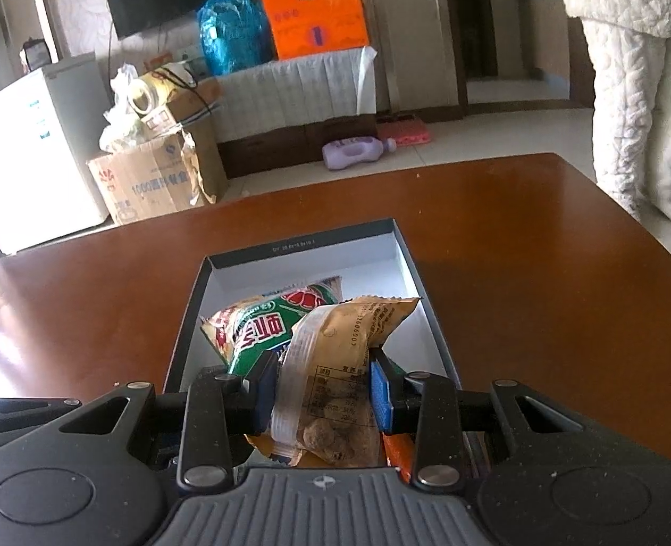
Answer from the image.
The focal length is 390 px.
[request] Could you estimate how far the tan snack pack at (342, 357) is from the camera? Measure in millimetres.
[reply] I'd say 128 mm.
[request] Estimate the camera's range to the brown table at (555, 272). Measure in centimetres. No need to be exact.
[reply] The camera is 32 cm from the brown table at (555, 272).
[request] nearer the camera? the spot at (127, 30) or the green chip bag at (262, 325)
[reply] Closer: the green chip bag at (262, 325)
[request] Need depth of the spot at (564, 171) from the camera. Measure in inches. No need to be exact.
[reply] It's roughly 18 in from the lens.
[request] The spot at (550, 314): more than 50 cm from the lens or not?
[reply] No
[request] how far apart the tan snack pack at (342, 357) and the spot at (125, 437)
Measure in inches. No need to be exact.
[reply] They're about 3 in apart.
